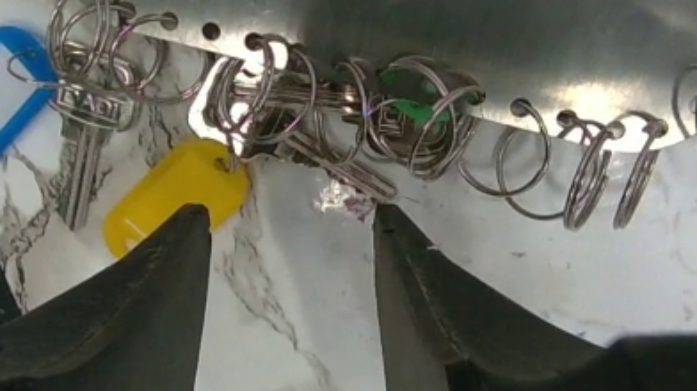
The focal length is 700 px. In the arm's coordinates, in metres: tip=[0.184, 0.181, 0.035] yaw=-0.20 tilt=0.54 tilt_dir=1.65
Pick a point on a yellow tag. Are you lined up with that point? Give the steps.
Yellow tag: pixel (192, 176)
Where the gripper would land: (309, 173)
Gap right in the picture ≈ -0.028 m
Gap up in the picture ≈ 0.001 m
Picture right, in the arm's axes = (cos(yaw), sin(yaw)) = (cos(-0.20), sin(-0.20)) = (0.980, -0.199)
Picture up, in the arm's axes = (-sin(yaw), cos(yaw)) = (0.199, 0.980)
Move = gap right * picture right + gap up * picture up = -0.028 * (0.980, -0.199) + 0.001 * (0.199, 0.980) = (-0.027, 0.007) m
New position = tip + move = (0.184, 0.181) + (-0.027, 0.007) = (0.157, 0.188) m
Length of the move = sqrt((-0.027)^2 + 0.007^2) = 0.028 m
Lined up (within 0.02 m)? 0.028 >= 0.02, so no
